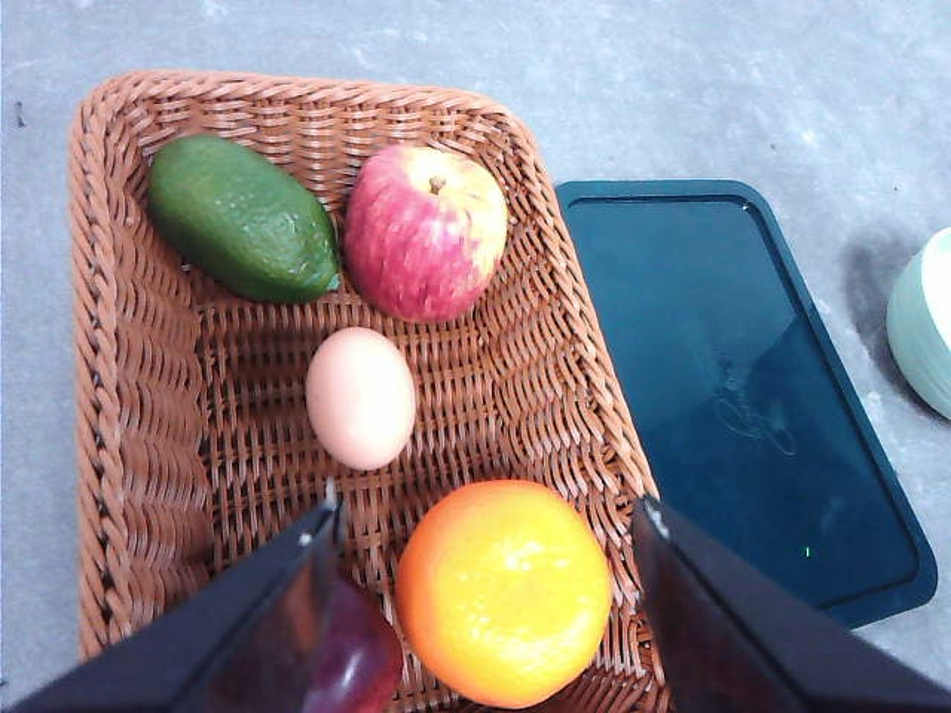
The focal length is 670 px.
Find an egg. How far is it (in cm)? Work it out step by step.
Location: (360, 395)
Endpoints: (360, 327), (360, 470)
Apparent size = 470 - 327 = 143 px
True size: about 5.8 cm
Distance = focal length * true size / apparent size = 670 * 5.8 / 143 = 27.2 cm
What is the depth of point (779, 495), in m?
0.361
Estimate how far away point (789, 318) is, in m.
0.420
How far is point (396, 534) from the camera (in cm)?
28.5
